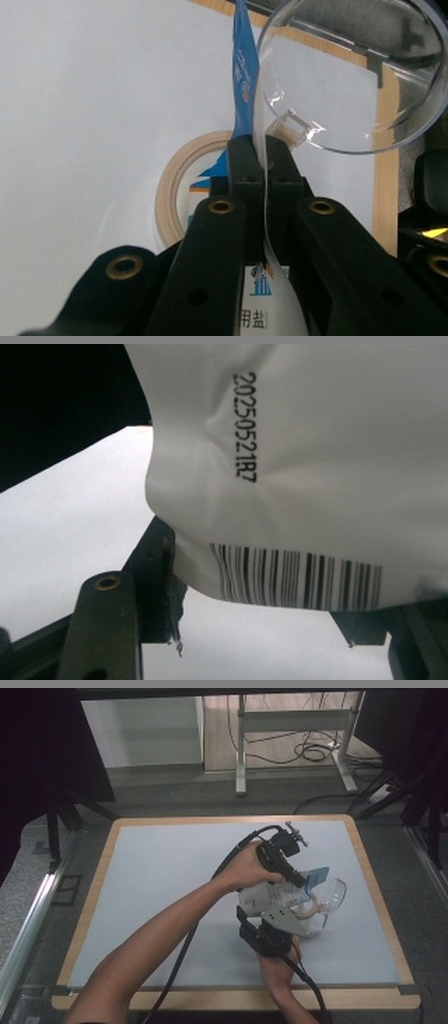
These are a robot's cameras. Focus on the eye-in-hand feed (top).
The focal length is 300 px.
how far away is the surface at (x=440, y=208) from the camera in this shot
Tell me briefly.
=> 14.0 inches from the camera.
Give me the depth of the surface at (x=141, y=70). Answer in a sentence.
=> Its depth is about 10.6 inches.
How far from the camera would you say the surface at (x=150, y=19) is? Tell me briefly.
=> Looks like 11.3 inches.
